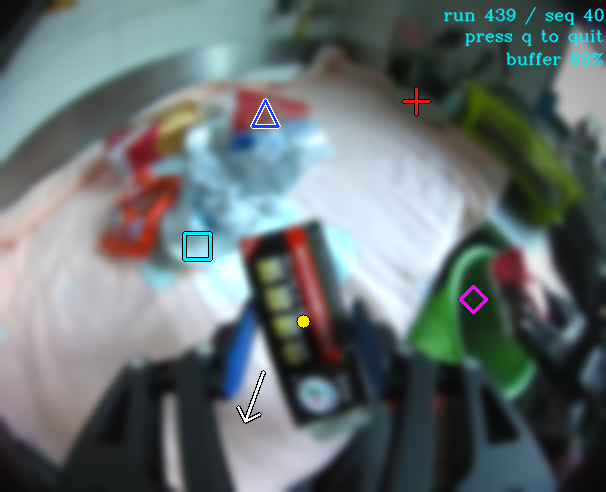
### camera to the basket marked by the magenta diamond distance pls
40.6 cm

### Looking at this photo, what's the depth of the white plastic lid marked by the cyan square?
18.7 cm

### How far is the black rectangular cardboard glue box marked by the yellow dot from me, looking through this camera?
10.5 cm

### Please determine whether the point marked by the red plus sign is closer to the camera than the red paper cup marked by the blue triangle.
Nope

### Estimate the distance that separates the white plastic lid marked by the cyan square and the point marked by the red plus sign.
66.0 cm

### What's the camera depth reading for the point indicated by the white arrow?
13.4 cm

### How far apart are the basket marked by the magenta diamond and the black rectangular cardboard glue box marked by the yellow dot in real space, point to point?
48.6 cm

